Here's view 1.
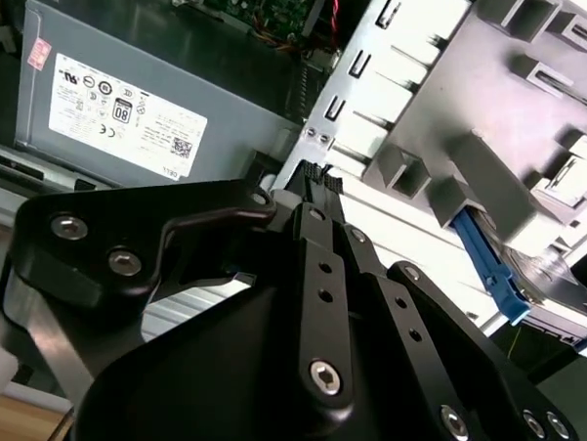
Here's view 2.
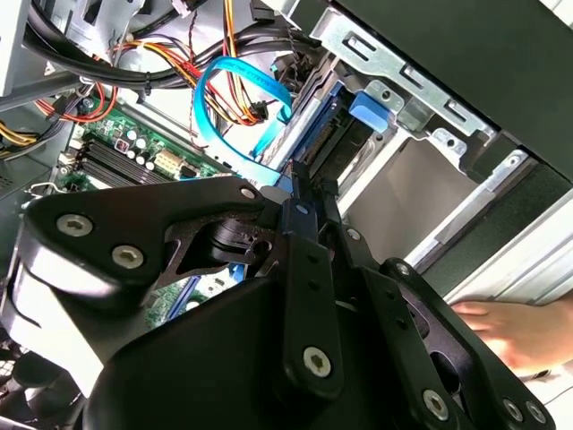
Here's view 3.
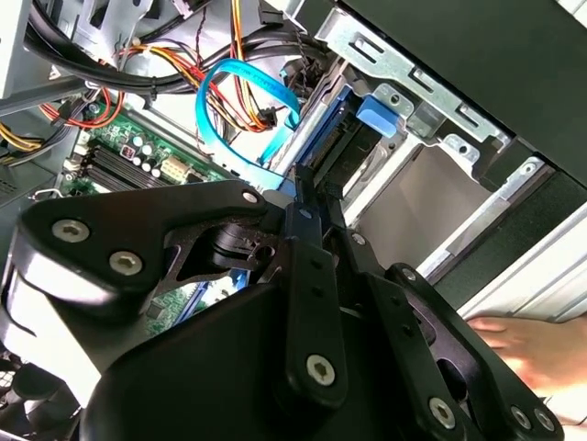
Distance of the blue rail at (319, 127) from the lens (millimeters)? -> 161
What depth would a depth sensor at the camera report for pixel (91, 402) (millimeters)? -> 53
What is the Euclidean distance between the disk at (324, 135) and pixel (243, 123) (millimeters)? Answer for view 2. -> 108
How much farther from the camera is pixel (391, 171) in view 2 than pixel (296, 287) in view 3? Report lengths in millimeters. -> 218
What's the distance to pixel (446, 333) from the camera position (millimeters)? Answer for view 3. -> 102
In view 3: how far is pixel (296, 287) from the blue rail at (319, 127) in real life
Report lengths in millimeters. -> 98
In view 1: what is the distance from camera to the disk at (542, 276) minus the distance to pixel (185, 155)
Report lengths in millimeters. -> 86
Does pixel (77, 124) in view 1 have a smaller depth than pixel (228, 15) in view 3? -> Yes
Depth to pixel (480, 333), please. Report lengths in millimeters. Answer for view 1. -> 102
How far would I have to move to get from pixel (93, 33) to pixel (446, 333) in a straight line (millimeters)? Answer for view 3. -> 264
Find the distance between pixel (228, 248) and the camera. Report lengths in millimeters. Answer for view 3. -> 109
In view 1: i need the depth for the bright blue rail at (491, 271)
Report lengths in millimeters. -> 293
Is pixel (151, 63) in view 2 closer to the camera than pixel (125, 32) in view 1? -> No
